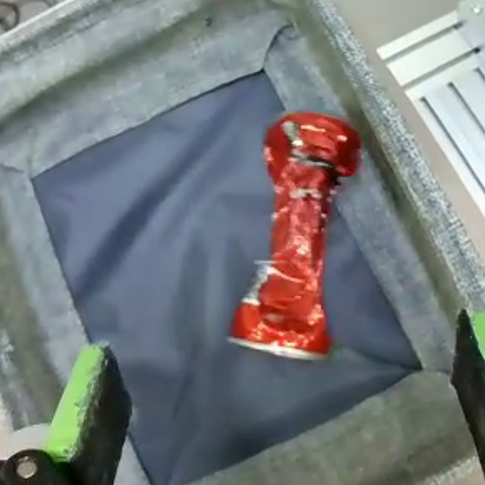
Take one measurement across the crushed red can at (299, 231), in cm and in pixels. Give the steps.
Actual span ≈ 12.7 cm
Edges: (278, 353), (320, 114)
Apparent span = √((320 - 278)² + (353 - 114)²) = 243 px
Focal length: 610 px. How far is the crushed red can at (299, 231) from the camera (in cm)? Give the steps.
Depth = focal length × actual span / apparent span = 610 × 12.7 / 243 = 31.9 cm
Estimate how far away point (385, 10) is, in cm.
138.5
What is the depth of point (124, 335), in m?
0.330
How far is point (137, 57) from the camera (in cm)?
35.4
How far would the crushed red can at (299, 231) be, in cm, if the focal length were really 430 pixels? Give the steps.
Depth = focal length × actual span / apparent span = 430 × 12.7 / 243 = 22.5 cm
